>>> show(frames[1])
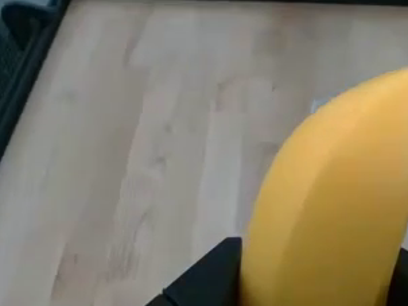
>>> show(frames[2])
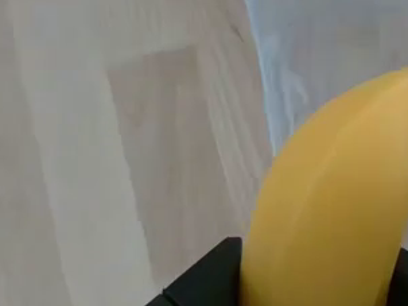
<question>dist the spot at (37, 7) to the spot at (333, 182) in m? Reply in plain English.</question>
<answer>About 0.223 m.</answer>
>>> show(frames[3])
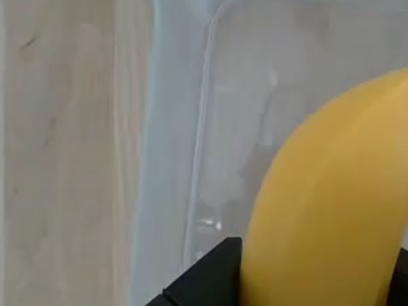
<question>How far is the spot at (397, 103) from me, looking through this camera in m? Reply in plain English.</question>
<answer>0.067 m or so.</answer>
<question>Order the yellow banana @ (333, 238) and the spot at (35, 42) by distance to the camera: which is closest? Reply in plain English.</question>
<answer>The yellow banana @ (333, 238), by the look of it.</answer>
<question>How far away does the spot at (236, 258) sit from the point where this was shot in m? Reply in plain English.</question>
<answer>Close to 0.093 m.</answer>
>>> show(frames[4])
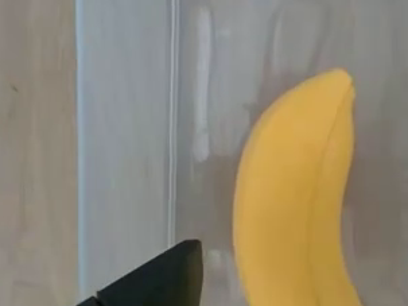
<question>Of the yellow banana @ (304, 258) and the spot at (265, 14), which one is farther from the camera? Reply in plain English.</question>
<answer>The more distant is the spot at (265, 14).</answer>
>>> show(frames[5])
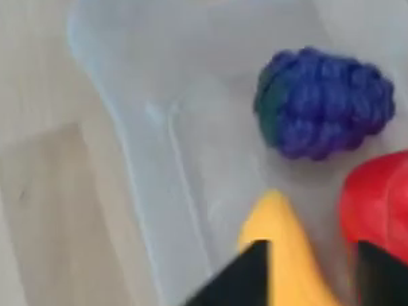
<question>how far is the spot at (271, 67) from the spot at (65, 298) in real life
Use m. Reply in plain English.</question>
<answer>Around 0.145 m, point to point.</answer>
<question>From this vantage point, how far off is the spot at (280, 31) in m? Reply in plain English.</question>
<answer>I'd say 0.232 m.</answer>
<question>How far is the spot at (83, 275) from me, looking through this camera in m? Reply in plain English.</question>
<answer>Roughly 0.218 m from the viewpoint.</answer>
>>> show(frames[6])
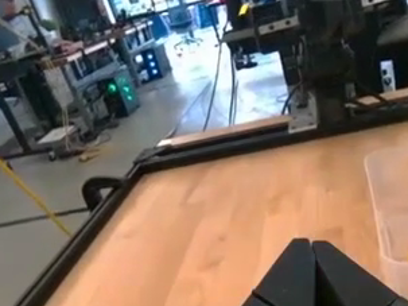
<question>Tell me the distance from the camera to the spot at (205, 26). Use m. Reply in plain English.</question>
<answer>Depth: 5.097 m.</answer>
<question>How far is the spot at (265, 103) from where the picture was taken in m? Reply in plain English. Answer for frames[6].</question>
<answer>Around 3.236 m.</answer>
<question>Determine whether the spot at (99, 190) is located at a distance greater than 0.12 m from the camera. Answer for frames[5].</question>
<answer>Yes</answer>
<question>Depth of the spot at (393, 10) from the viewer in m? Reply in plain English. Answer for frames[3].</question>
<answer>Around 0.175 m.</answer>
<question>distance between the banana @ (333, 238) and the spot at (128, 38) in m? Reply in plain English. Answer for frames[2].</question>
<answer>About 0.191 m, straight-line.</answer>
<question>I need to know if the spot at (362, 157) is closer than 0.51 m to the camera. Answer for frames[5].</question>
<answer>Yes</answer>
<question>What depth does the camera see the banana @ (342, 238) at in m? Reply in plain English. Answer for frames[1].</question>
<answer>It's 0.073 m away.</answer>
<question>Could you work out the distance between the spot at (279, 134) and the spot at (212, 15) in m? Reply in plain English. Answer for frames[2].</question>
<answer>Around 0.069 m, point to point.</answer>
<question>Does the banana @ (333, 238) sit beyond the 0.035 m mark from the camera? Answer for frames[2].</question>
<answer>Yes</answer>
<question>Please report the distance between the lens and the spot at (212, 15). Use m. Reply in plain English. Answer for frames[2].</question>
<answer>The depth is 0.226 m.</answer>
